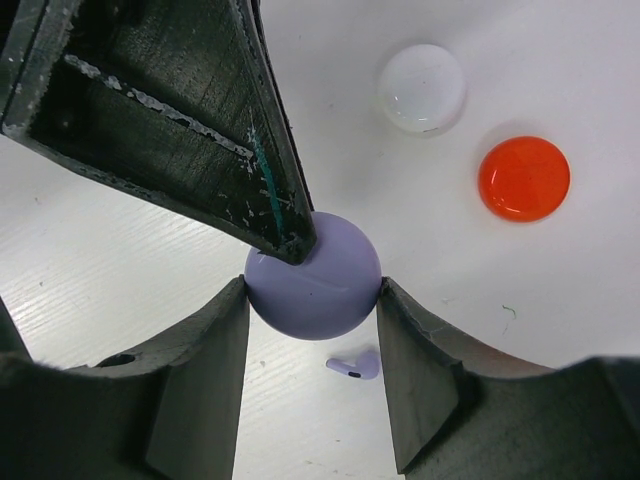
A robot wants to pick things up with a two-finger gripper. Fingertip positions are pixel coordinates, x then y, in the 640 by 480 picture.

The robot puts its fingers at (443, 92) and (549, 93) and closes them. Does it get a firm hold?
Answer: No

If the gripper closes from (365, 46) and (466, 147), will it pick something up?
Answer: Yes

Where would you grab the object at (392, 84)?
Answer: [[364, 73], [474, 115]]

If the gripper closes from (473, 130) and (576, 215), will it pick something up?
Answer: Yes

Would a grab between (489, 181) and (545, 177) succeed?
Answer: No

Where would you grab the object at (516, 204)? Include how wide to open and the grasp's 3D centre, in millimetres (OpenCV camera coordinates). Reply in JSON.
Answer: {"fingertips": [[500, 125], [533, 238]], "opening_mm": 70, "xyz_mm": [117, -35, 230]}

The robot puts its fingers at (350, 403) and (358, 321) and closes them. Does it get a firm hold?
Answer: Yes

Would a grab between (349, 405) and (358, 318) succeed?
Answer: Yes

